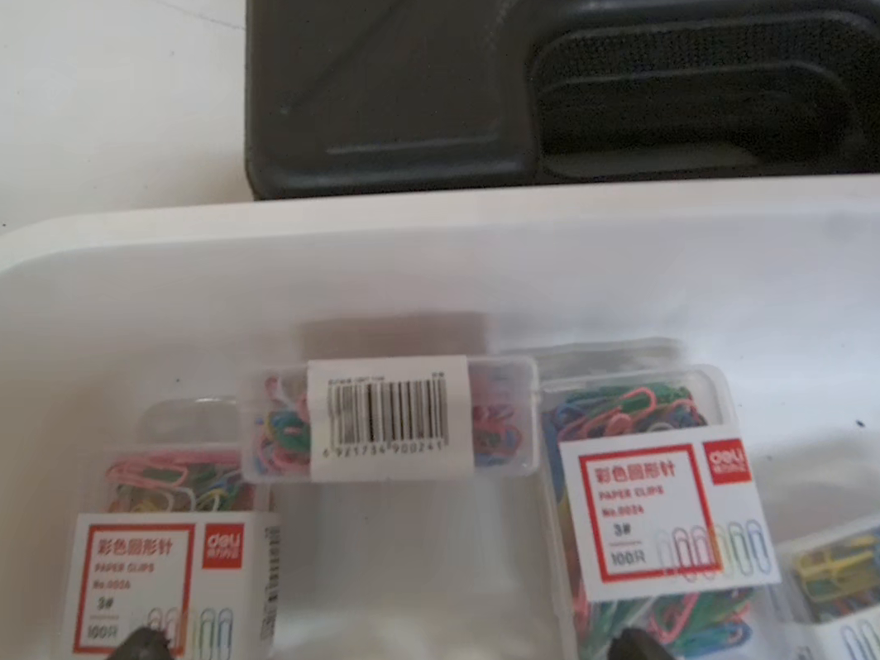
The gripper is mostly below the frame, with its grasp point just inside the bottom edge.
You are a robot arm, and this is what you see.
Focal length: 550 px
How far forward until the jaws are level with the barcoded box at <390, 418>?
Roughly 0.037 metres.
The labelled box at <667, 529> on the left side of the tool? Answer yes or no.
No.
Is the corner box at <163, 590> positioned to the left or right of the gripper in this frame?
Left.
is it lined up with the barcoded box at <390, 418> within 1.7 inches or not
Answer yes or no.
Yes.
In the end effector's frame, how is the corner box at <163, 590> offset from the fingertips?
Left by 0.056 metres, down by 0.023 metres and forward by 0.033 metres.
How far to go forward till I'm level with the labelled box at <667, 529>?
Roughly 0.038 metres.
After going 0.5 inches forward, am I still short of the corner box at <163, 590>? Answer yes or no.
Yes.
